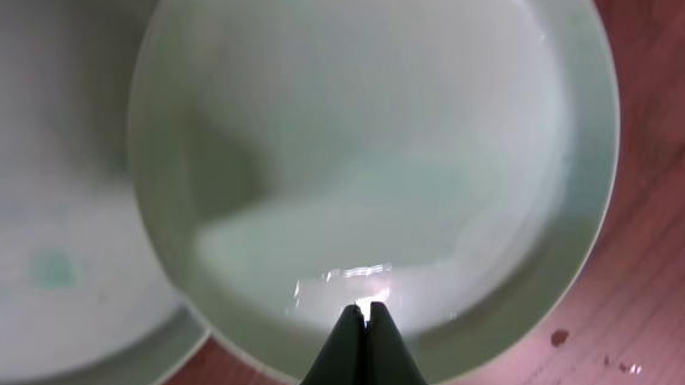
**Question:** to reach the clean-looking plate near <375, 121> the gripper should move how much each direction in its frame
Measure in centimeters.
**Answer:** right by 0.6 / up by 3.1 / forward by 8.7

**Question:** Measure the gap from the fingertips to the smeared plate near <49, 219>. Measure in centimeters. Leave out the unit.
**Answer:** 13.5

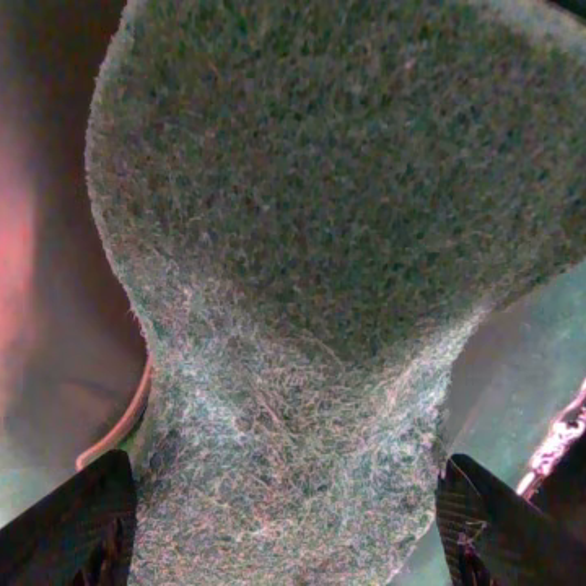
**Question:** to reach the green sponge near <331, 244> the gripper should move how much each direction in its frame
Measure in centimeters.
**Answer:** right by 0.8 / up by 4.6 / back by 0.2

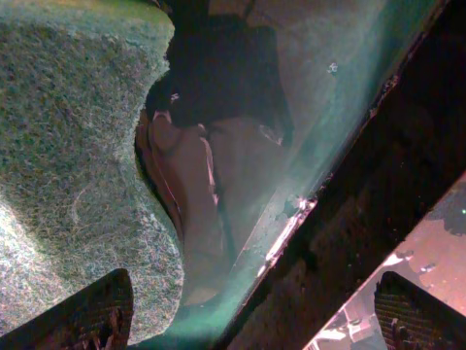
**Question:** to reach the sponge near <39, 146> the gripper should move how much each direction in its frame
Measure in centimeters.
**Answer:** left by 6.4 / up by 3.8 / forward by 1.9

